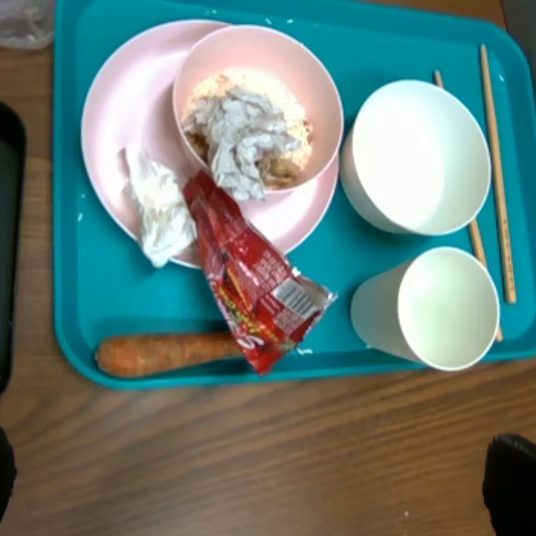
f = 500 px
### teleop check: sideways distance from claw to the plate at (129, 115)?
Left 8.6 cm

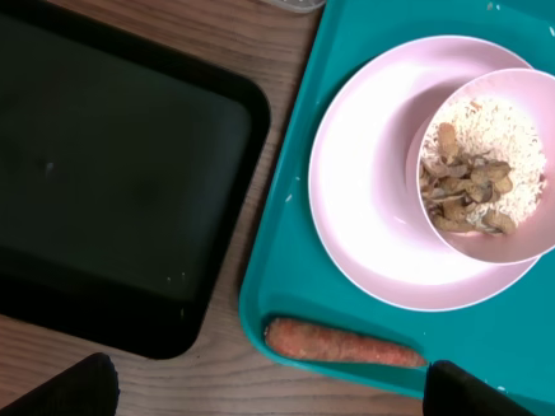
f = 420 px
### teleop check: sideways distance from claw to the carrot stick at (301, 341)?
Right 2.0 cm

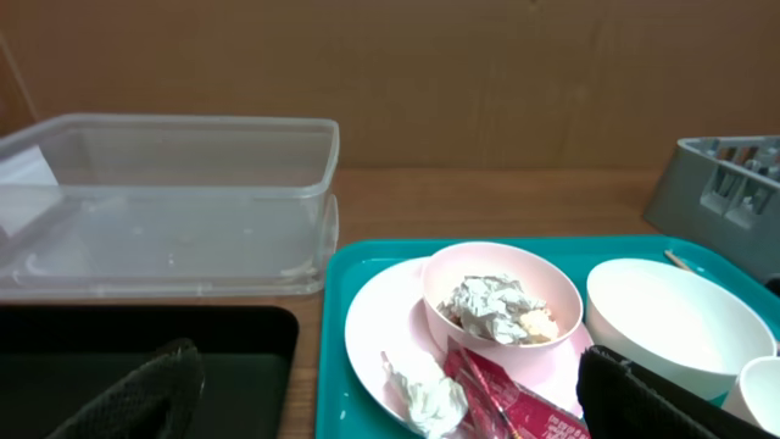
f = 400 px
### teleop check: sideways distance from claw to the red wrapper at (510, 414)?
Right 7.0 cm

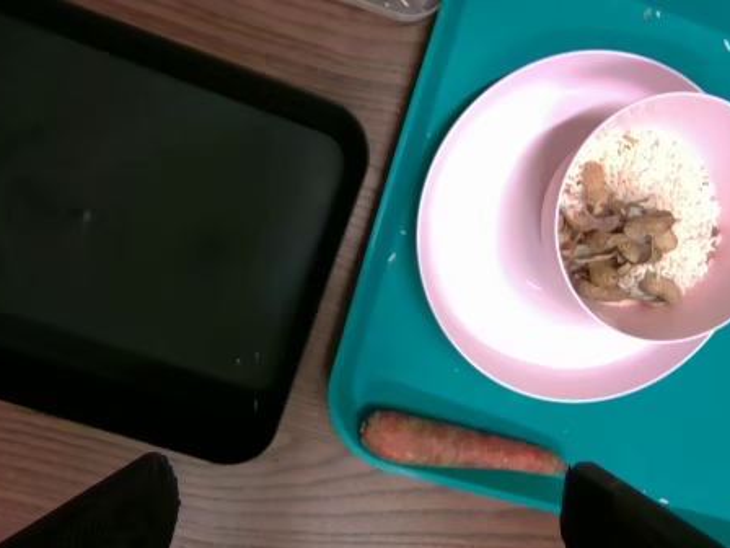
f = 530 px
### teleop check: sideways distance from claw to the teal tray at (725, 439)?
Right 22.2 cm

